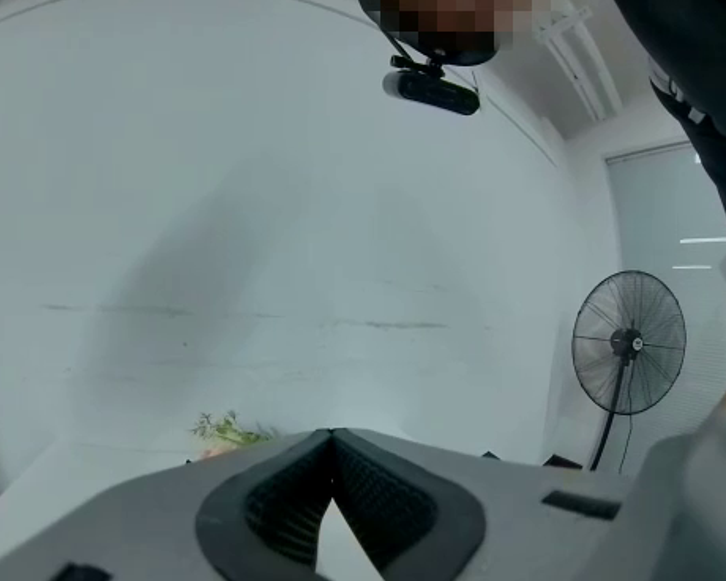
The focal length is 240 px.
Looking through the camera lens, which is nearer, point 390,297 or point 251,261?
point 251,261

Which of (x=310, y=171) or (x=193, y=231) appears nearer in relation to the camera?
(x=193, y=231)

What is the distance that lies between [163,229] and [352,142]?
1.727ft

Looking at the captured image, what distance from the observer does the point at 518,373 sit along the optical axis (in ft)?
3.21

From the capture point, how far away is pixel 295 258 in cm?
52.3

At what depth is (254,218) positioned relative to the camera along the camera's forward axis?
482mm

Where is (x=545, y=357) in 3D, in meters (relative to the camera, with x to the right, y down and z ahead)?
(1.005, 0.339, 1.134)

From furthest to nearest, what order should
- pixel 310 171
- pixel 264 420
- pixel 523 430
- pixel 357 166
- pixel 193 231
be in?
1. pixel 523 430
2. pixel 357 166
3. pixel 310 171
4. pixel 264 420
5. pixel 193 231

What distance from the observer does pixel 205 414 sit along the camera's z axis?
1.192 feet

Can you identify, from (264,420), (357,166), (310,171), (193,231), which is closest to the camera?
(193,231)

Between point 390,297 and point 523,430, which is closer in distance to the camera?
point 390,297

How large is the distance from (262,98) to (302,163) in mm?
220

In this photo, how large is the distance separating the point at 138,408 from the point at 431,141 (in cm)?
113.4

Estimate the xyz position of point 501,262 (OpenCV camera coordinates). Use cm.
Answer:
(55.4, -11.7, 91.2)

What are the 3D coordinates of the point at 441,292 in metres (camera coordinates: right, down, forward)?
(0.242, 0.005, 0.733)

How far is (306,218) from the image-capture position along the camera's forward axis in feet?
1.77

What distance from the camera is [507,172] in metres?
1.01

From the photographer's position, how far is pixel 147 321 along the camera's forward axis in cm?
36.0

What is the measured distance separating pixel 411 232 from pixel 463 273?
0.25m

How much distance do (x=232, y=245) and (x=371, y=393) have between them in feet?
1.64

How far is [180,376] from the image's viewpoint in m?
0.38

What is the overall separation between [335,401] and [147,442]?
18.00 inches

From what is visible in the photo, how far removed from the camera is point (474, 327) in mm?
809
